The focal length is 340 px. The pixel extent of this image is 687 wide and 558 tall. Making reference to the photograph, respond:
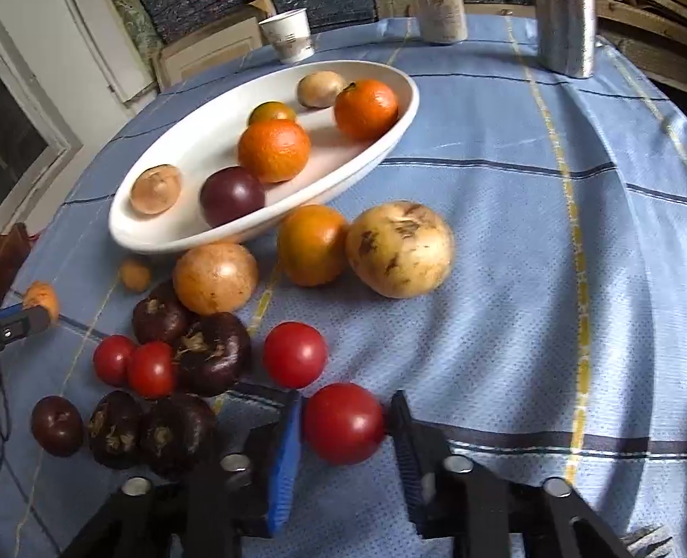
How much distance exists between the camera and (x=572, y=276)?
13.3cm

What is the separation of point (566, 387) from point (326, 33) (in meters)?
0.622

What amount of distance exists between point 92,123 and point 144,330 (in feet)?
4.904

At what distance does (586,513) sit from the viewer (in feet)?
0.155

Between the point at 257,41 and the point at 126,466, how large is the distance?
1424 mm

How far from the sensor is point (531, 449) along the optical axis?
0.315 feet

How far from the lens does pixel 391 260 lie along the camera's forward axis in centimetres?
12.4

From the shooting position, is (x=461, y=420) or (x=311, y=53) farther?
(x=311, y=53)

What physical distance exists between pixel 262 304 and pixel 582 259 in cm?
16.5

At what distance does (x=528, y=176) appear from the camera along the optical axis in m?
0.178

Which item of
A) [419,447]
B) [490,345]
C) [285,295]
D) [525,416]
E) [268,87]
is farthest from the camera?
[268,87]

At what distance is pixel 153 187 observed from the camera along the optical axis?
8.52 inches

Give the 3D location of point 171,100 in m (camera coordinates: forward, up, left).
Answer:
(0.534, 0.361, 0.336)

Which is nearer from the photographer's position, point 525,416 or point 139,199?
point 525,416

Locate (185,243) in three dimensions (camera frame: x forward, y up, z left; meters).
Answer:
(0.157, 0.020, 0.080)

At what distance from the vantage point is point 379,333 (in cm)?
14.6

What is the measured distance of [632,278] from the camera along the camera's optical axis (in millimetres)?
115

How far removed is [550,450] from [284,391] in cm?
11.2

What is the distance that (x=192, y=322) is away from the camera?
0.169m

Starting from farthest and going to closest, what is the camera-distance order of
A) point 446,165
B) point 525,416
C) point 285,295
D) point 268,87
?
point 268,87 > point 446,165 > point 285,295 > point 525,416

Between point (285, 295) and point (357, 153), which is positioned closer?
point (285, 295)

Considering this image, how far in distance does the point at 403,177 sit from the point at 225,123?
0.706ft

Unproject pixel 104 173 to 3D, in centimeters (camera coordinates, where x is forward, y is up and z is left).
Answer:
(40.4, 17.3, 36.5)
